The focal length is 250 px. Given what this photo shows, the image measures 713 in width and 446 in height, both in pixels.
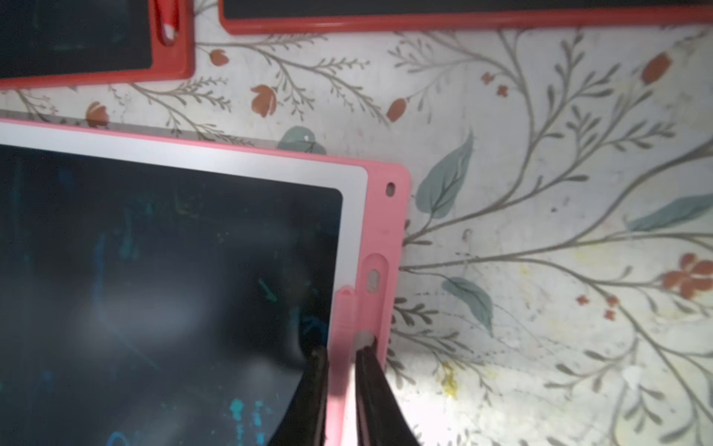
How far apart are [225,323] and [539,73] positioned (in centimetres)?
14.8

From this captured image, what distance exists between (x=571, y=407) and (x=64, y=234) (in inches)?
8.78

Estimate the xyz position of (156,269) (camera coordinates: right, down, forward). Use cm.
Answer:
(-8.1, 2.0, 10.7)

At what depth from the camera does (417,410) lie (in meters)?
0.105

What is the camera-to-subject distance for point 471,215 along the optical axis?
9.4cm

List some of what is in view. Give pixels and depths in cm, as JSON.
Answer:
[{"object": "pink stylus", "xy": [344, 309], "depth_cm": 9.8}, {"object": "pink writing tablet", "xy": [389, 216], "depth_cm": 9.4}]

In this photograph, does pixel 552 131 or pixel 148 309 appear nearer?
pixel 552 131

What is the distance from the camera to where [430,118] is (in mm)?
91

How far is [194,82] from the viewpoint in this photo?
10.1cm

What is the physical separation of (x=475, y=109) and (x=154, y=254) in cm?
13.8

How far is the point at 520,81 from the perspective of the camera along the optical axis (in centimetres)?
8.6

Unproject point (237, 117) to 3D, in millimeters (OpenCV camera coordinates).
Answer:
(-43, -38, 100)

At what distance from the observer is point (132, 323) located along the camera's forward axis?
0.365 ft

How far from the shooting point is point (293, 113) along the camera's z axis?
97mm

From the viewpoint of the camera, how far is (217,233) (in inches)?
3.98

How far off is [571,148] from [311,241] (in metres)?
0.098
